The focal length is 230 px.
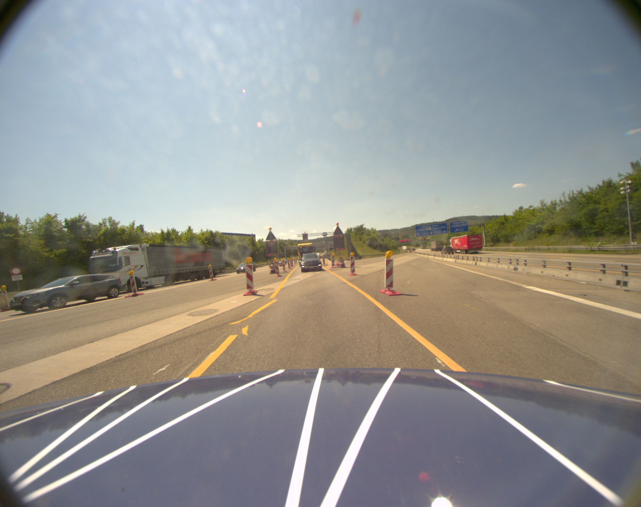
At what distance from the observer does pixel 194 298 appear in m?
11.0

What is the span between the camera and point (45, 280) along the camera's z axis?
32.4m

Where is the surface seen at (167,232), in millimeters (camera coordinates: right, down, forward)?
(-34693, -5299, 50752)

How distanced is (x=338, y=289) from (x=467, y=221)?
238 feet

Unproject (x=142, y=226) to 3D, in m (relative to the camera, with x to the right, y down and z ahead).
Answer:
(-43.59, -7.18, 54.80)

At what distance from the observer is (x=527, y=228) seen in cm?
4955

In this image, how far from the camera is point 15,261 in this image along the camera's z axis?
31.1 m

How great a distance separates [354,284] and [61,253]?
47160mm

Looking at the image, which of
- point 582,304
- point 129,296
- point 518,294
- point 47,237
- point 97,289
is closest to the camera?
point 582,304

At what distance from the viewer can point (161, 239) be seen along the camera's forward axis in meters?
50.1

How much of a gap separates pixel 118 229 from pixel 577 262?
2649 inches

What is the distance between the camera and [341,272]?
65.3 feet

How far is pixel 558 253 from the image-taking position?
3239 centimetres

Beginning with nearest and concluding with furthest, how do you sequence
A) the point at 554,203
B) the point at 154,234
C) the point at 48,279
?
the point at 48,279
the point at 554,203
the point at 154,234

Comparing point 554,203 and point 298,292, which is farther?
point 554,203

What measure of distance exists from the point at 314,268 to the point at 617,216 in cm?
4122

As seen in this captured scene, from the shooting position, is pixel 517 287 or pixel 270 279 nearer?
pixel 517 287

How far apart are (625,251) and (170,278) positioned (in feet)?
155

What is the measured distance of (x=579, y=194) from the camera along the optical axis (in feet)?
116

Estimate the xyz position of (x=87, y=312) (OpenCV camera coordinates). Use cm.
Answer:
(-1023, 244, 984)

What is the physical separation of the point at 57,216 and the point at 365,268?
51817 mm

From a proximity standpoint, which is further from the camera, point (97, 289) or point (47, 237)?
point (47, 237)

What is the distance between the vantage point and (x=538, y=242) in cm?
4529
